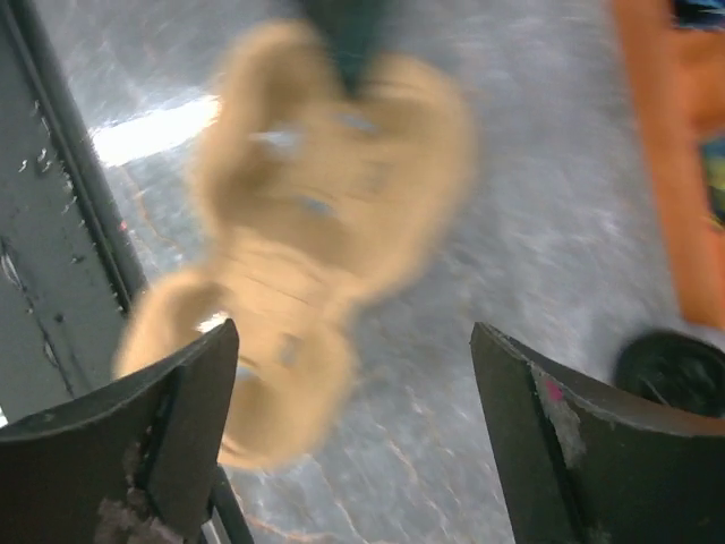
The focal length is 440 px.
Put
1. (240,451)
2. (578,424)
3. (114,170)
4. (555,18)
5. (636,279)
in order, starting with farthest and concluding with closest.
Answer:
1. (636,279)
2. (555,18)
3. (114,170)
4. (240,451)
5. (578,424)

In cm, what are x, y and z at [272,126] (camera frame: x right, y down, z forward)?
(-3.9, -6.5, 19.7)

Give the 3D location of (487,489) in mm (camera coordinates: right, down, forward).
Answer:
(124, 210, 428)

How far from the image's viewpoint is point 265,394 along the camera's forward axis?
0.229 m

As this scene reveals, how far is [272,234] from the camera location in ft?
0.653

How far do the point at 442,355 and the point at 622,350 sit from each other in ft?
0.593

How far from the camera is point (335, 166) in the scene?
206mm

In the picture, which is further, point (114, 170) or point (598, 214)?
point (598, 214)

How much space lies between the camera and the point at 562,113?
1.282ft

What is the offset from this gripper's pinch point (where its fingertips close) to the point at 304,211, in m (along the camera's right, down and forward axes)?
(-0.024, -0.050, 0.059)

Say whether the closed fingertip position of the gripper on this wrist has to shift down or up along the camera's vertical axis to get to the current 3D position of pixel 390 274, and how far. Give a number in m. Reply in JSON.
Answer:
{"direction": "up", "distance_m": 0.020}

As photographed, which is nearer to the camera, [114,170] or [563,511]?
[563,511]

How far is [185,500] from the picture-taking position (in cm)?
10.3

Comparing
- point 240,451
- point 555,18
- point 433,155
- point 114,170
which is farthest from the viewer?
point 555,18

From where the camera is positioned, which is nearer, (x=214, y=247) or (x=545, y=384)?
(x=545, y=384)

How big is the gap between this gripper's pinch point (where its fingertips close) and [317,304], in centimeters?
5.9

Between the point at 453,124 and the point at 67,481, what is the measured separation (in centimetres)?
16.6

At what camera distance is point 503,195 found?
0.392 m

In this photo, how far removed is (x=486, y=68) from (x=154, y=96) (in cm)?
27.2

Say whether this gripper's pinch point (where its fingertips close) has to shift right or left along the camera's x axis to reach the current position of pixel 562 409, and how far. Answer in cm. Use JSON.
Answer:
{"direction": "right", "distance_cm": 4.1}

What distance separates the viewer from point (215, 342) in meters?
0.125

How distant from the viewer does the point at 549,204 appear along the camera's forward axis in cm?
40.0

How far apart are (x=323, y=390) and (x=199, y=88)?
0.860 feet

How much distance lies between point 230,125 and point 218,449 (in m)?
0.127

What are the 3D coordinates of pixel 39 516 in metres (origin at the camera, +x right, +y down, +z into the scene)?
(-0.044, 0.033, 0.060)

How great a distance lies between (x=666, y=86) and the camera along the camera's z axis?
354mm

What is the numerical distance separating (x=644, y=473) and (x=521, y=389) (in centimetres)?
4.4
